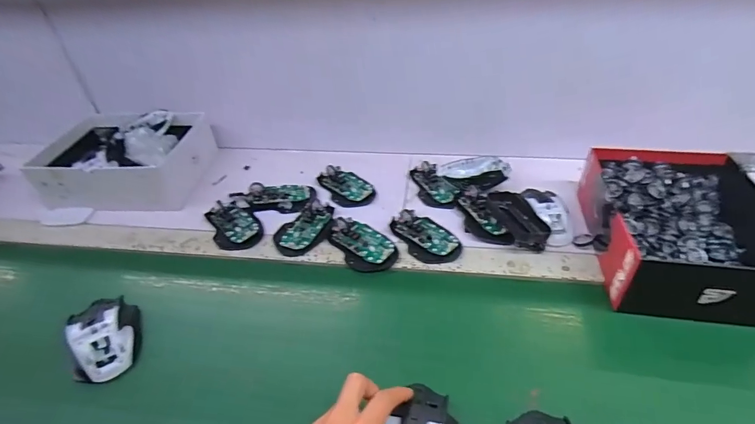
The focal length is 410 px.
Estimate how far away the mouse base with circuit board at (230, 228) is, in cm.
63.7
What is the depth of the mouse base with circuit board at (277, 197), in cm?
68.3
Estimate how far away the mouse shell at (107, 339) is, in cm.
48.2
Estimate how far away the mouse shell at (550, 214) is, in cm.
60.2
